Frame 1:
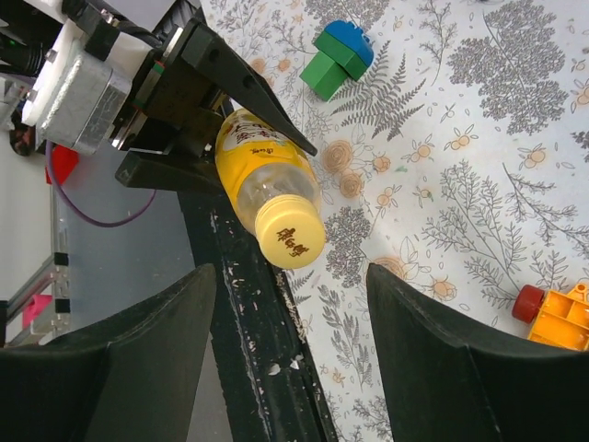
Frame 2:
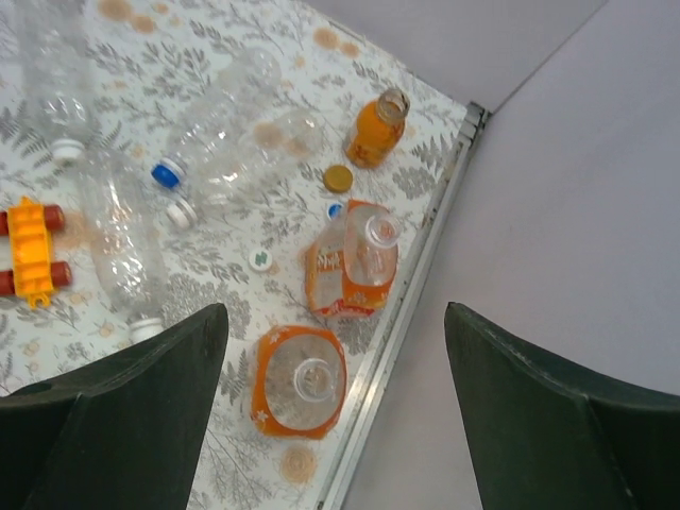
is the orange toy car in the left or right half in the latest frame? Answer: left
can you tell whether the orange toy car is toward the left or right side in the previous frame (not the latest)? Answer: right
